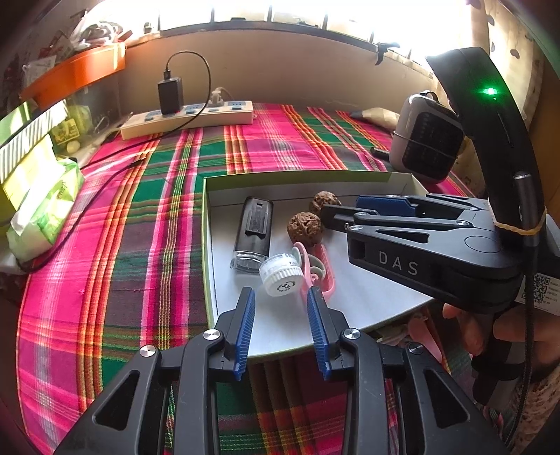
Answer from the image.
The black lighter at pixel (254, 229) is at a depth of 157 mm.
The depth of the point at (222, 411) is 97 mm.
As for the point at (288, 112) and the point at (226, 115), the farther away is the point at (288, 112).
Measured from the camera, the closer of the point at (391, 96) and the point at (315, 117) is the point at (315, 117).
